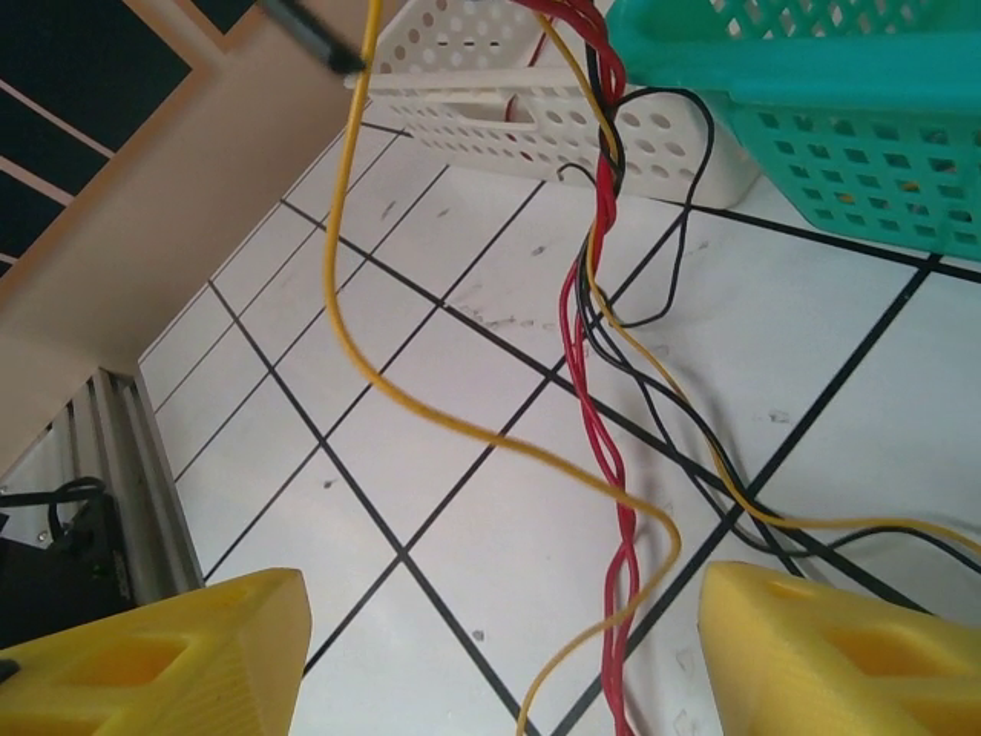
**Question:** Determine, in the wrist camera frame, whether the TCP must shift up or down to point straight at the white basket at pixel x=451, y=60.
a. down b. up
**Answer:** b. up

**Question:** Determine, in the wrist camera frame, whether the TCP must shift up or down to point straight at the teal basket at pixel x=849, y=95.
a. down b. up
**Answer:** b. up

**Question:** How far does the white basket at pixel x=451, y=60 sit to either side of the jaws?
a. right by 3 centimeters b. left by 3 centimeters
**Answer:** b. left by 3 centimeters

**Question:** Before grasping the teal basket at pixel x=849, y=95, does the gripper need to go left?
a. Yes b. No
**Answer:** b. No

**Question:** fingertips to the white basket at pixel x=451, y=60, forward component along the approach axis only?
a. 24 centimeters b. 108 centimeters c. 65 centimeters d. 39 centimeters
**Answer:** d. 39 centimeters

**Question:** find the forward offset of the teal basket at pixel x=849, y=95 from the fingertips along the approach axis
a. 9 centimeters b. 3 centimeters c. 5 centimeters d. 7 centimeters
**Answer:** d. 7 centimeters

